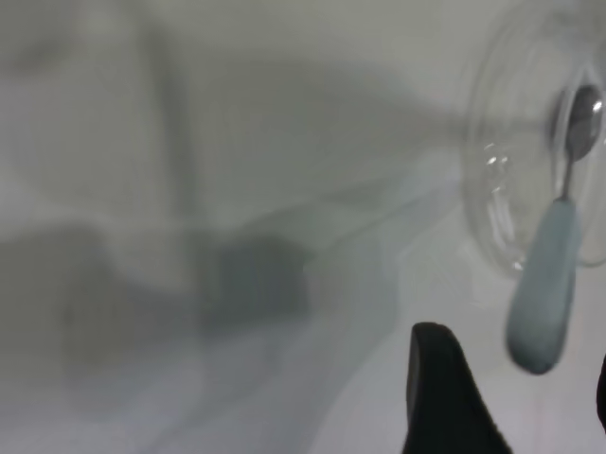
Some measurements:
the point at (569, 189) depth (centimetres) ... 22.3
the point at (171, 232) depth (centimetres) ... 10.8
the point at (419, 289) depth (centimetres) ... 16.4
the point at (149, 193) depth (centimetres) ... 10.2
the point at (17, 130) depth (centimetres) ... 8.5
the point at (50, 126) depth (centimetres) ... 8.9
